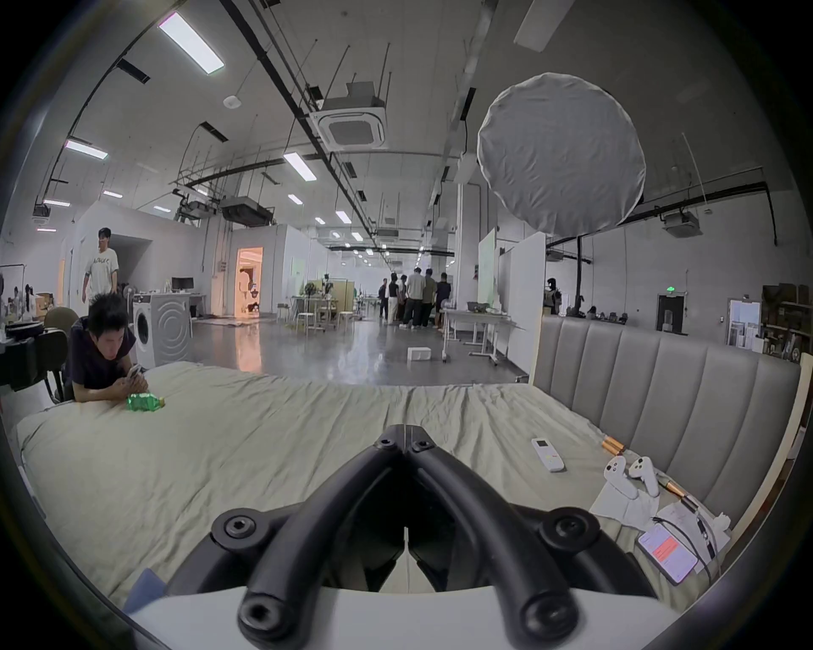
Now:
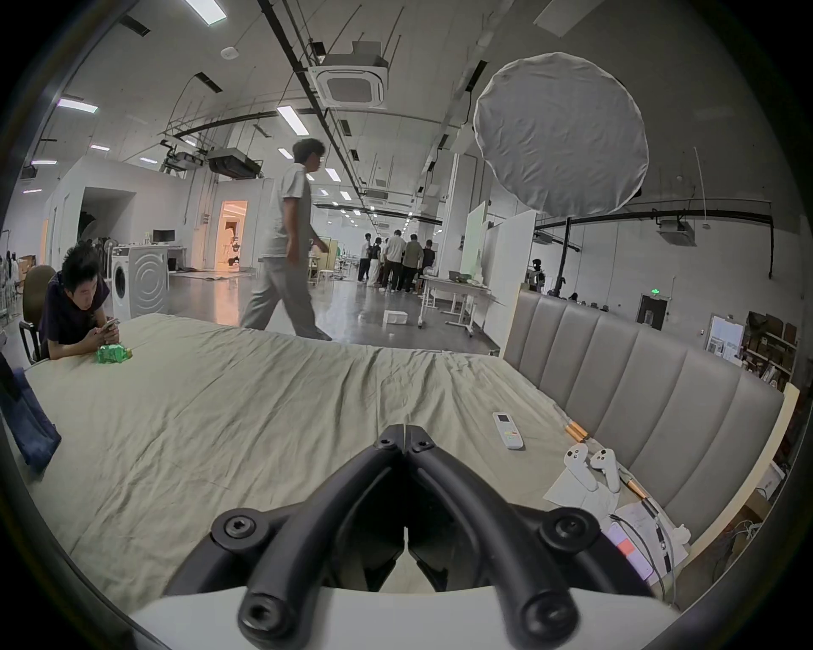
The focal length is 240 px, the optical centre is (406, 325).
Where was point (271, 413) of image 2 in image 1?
[317, 460]
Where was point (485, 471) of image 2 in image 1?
[531, 495]
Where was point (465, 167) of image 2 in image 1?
[470, 196]
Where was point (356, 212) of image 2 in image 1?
[368, 252]
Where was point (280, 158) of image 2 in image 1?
[291, 204]
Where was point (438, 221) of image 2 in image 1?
[449, 253]
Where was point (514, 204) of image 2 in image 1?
[523, 227]
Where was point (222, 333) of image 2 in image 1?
[255, 381]
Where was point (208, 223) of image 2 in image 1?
[226, 270]
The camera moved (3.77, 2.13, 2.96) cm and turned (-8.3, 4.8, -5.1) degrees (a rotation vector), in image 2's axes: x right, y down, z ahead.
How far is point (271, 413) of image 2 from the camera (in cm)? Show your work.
Match in image 1: (317, 460)
Lens distortion: too large to triangulate
Estimated depth ≈ 47.6 cm
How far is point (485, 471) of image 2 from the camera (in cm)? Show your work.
Match in image 1: (531, 495)
Lens distortion: too large to triangulate
Estimated depth ≈ 41.7 cm
